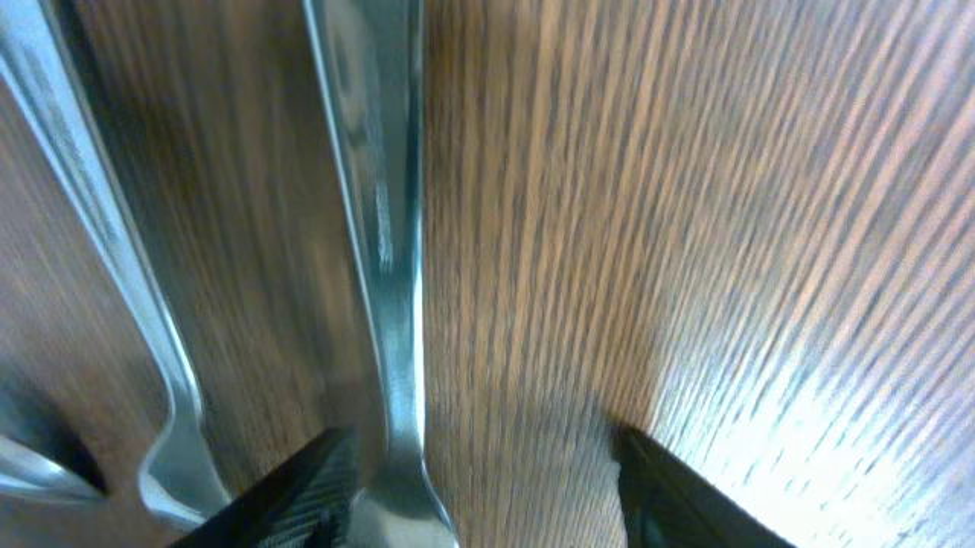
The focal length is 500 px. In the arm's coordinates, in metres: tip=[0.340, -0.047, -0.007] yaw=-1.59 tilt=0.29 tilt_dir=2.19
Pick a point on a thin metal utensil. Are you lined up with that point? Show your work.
Thin metal utensil: at (367, 31)
Where the gripper would land: (489, 427)
Offset right in the image ≈ -0.017 m
Offset up in the image ≈ 0.073 m
Image right, in the arm's axes = (cos(yaw), sin(yaw)) = (cos(-1.59), sin(-1.59)) = (-0.019, -1.000)
Image up, in the arm's axes = (-sin(yaw), cos(yaw)) = (1.000, -0.019)
Move = offset right · image right + offset up · image up = -0.017 · (-0.019, -1.000) + 0.073 · (1.000, -0.019) = (0.073, 0.016) m
Target = tip + move = (0.340, -0.047) + (0.073, 0.016) = (0.413, -0.031) m
Length of the move = √(0.073² + 0.016²) = 0.075 m
Lined up (within 0.02 m)? 0.075 ≥ 0.02, so no
